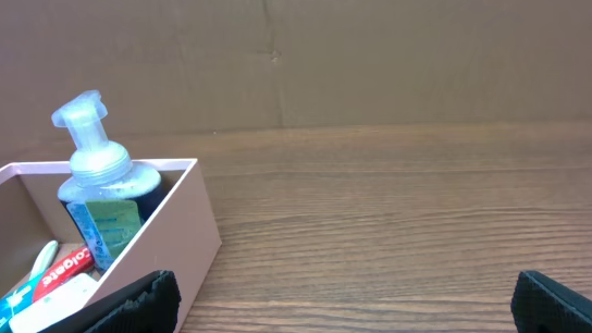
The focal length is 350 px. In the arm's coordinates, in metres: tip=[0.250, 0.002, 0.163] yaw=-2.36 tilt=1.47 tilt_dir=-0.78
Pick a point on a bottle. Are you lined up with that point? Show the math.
Bottle: pixel (110, 195)
Spot straight below the gripper: below the image
Error right in the image ≈ -0.194 m
Error up in the image ≈ 0.168 m
Image right, in the arm's axes = (cos(yaw), sin(yaw)) = (cos(-2.36), sin(-2.36)) = (-0.710, -0.704)
Image up, in the arm's axes = (-sin(yaw), cos(yaw)) = (0.704, -0.710)
Move = error right * image right + error up * image up = -0.194 * (-0.710, -0.704) + 0.168 * (0.704, -0.710) = (0.256, 0.017) m
New position = tip + move = (0.250, 0.002) + (0.256, 0.017) = (0.506, 0.019) m
Length of the move = sqrt(0.256^2 + 0.017^2) = 0.257 m
Lined up (within 0.02 m)? 0.257 >= 0.02, so no
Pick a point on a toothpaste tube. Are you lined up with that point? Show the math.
Toothpaste tube: pixel (76, 263)
Spot straight below the gripper: below the image
Error right in the image ≈ -0.255 m
Error up in the image ≈ 0.169 m
Image right, in the arm's axes = (cos(yaw), sin(yaw)) = (cos(-2.36), sin(-2.36)) = (-0.710, -0.704)
Image up, in the arm's axes = (-sin(yaw), cos(yaw)) = (0.704, -0.710)
Move = error right * image right + error up * image up = -0.255 * (-0.710, -0.704) + 0.169 * (0.704, -0.710) = (0.300, 0.060) m
New position = tip + move = (0.250, 0.002) + (0.300, 0.060) = (0.550, 0.062) m
Length of the move = sqrt(0.300^2 + 0.060^2) = 0.306 m
Lined up (within 0.02 m)? 0.306 >= 0.02, so no
